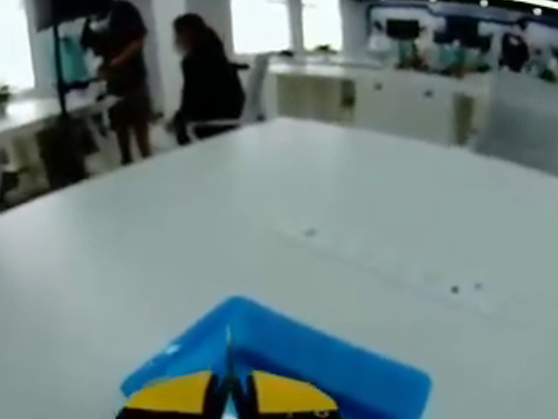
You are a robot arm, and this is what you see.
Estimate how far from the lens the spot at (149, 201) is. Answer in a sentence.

Judging by eye, the spot at (149, 201) is 570 mm from the camera.

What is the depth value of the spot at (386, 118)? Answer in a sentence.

The z-distance from the camera to the spot at (386, 118) is 2530 mm.

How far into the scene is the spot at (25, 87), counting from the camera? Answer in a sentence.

The distance from the camera to the spot at (25, 87) is 3122 mm.

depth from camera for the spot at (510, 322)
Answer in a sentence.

The range from the camera to the spot at (510, 322) is 306 mm.

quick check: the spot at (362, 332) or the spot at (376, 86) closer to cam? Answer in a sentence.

Of the spot at (362, 332) and the spot at (376, 86), the lower depth value goes to the spot at (362, 332).

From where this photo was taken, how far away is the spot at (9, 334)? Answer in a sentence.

The spot at (9, 334) lies at roughly 279 mm from the camera.

